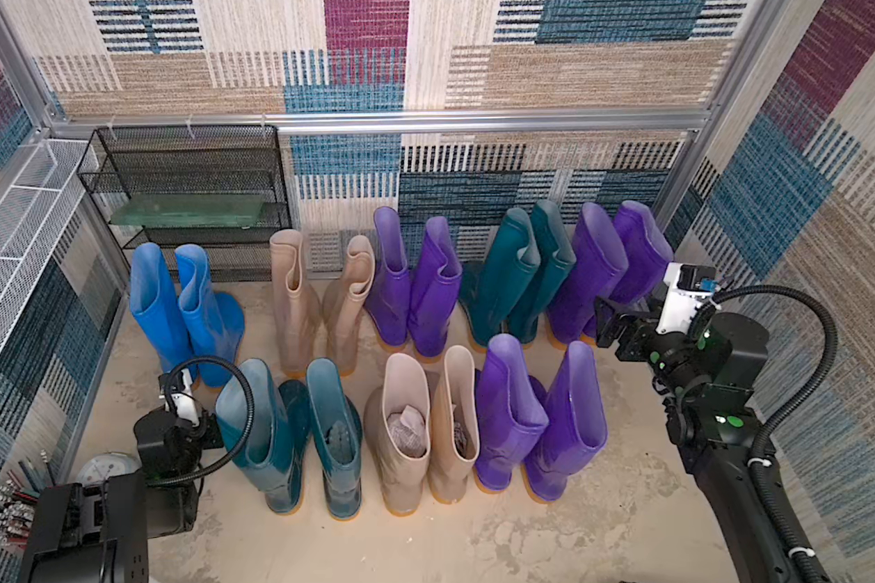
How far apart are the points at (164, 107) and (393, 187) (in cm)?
45.9
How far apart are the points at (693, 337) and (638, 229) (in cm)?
31.2
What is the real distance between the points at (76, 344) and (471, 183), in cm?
86.8
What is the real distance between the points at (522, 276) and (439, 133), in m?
0.33
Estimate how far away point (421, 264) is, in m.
0.96
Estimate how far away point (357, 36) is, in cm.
85.6
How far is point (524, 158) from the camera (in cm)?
105.5
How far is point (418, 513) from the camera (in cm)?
88.2
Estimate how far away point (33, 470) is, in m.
0.78
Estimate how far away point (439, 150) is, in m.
1.04
